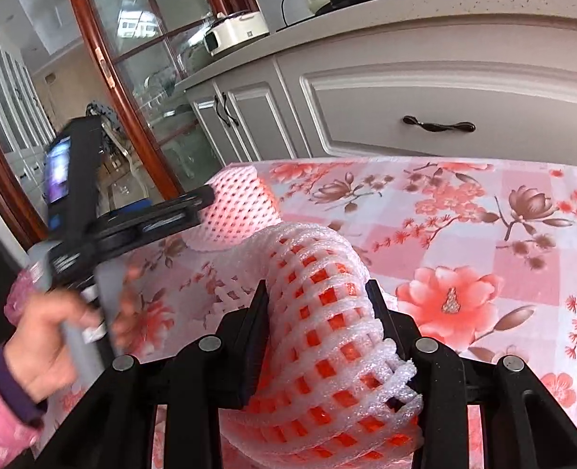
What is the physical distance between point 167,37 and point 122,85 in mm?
335

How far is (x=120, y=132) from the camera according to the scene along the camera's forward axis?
223.5 cm

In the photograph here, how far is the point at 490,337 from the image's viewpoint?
0.470 feet

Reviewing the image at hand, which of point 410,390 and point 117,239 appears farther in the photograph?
point 117,239

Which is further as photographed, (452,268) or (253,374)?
(452,268)

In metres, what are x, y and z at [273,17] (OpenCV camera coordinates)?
(-0.104, -1.073, 1.176)

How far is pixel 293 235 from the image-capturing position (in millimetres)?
129

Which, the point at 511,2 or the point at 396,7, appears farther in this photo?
the point at 396,7

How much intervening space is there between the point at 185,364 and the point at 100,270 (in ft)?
0.48

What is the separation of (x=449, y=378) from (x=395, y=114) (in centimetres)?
47.9

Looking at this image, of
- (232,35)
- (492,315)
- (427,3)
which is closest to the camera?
(492,315)

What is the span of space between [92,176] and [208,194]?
0.354 ft

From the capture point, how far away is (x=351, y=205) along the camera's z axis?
0.993ft

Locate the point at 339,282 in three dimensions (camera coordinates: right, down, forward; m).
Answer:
(0.016, 0.016, 0.093)

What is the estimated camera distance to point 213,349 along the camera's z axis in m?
0.08

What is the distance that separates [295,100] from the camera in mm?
631

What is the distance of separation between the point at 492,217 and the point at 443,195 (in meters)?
0.06

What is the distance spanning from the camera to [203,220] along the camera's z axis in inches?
11.73

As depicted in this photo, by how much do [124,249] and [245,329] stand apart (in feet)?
0.45

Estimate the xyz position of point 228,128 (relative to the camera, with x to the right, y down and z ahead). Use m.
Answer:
(-0.230, -0.390, 1.027)

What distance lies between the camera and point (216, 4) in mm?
1165

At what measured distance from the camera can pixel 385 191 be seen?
29.9cm

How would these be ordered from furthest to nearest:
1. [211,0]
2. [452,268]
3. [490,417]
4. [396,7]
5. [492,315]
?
1. [211,0]
2. [396,7]
3. [452,268]
4. [492,315]
5. [490,417]
